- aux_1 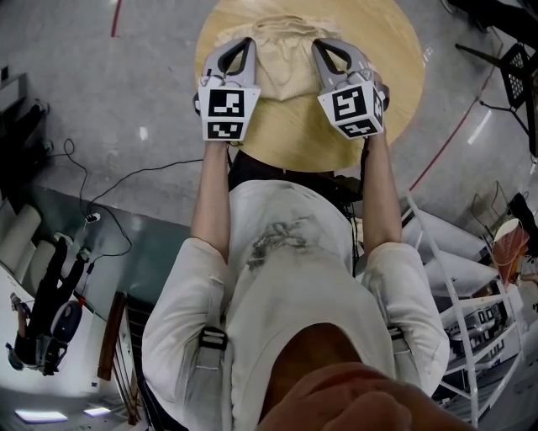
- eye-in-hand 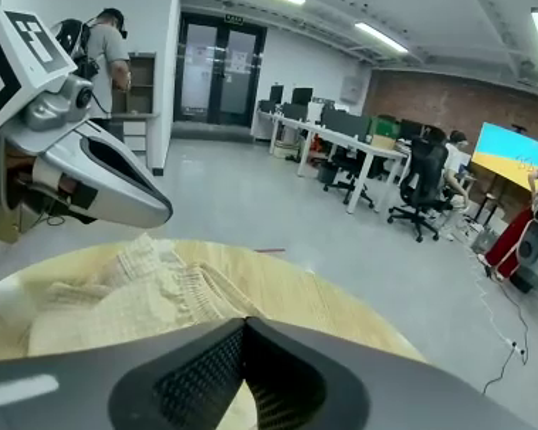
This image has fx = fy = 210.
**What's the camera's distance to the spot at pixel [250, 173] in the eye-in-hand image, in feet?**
About 9.6 ft.

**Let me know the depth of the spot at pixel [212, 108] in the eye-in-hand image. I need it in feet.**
About 14.8 ft.

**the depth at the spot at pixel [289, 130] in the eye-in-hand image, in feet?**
About 13.1 ft.

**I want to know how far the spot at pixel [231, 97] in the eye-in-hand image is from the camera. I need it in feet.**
About 14.9 ft.

